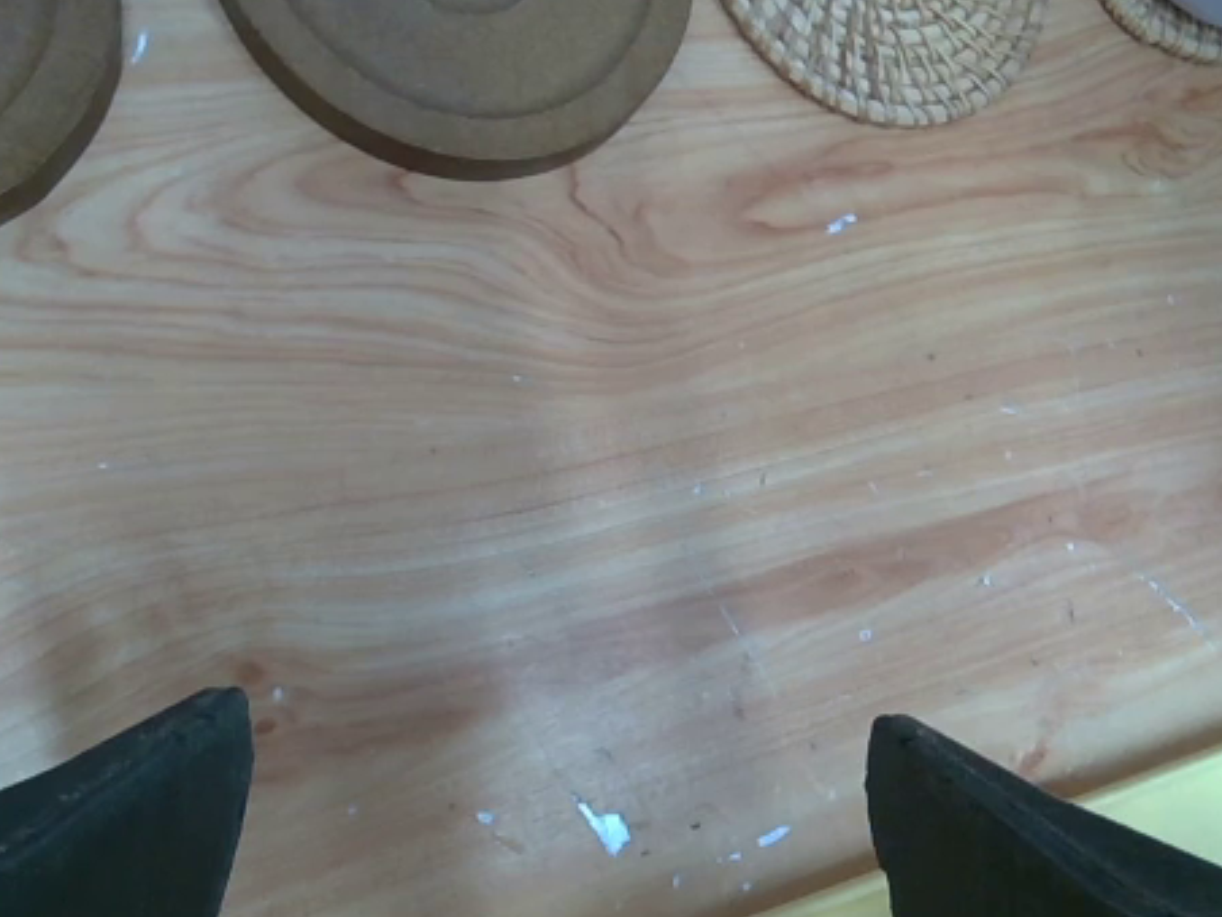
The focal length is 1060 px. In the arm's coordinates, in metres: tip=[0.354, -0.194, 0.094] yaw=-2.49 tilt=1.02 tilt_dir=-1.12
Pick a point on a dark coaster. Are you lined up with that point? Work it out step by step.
Dark coaster: pixel (463, 58)
Where the gripper would land if it went straight down: (444, 724)
Offset right in the picture ≈ -0.004 m
Offset up in the picture ≈ 0.141 m
Picture right, in the arm's axes = (cos(yaw), sin(yaw)) = (cos(-2.49), sin(-2.49)) = (-0.795, -0.606)
Picture up, in the arm's axes = (-sin(yaw), cos(yaw)) = (0.606, -0.795)
Move = offset right * picture right + offset up * picture up = -0.004 * (-0.795, -0.606) + 0.141 * (0.606, -0.795) = (0.089, -0.110) m
New position = tip + move = (0.354, -0.194) + (0.089, -0.110) = (0.443, -0.304) m
Length of the move = sqrt(0.089^2 + (-0.110)^2) = 0.141 m
Lined up (within 0.02 m)? 0.141 >= 0.02, so no
